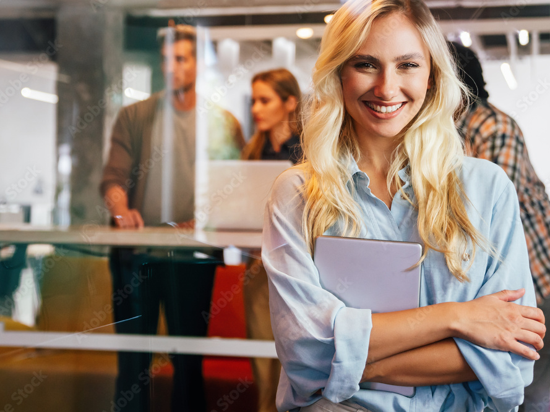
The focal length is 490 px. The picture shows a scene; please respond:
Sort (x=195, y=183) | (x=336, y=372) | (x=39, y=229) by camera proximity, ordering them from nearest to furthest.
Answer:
(x=336, y=372)
(x=39, y=229)
(x=195, y=183)

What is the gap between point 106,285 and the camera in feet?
7.28

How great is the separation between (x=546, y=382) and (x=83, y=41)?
5316mm

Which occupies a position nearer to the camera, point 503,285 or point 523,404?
point 503,285

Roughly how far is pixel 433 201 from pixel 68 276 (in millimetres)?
1834

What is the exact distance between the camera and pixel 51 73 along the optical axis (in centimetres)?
563

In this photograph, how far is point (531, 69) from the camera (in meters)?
4.46

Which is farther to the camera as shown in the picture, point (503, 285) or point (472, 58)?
point (472, 58)

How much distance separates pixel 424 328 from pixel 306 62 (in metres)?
4.74

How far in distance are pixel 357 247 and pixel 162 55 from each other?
5319mm

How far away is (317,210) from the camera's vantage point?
102 cm

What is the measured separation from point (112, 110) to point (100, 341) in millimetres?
4048

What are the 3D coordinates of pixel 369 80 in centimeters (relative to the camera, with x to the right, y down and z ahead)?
(20, -26, 102)

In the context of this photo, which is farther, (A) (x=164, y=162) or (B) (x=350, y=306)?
(A) (x=164, y=162)

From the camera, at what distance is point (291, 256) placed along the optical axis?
977mm

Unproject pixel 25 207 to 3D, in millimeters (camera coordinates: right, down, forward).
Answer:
(-2989, 15, 5789)

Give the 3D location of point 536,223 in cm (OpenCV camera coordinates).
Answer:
(118, 8, 221)

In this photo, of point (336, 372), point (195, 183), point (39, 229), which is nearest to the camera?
point (336, 372)

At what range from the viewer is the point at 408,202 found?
3.44 ft

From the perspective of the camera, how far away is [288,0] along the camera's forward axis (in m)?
5.05

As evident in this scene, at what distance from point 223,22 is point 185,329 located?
13.7ft

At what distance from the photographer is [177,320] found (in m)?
2.04

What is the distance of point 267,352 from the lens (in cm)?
196
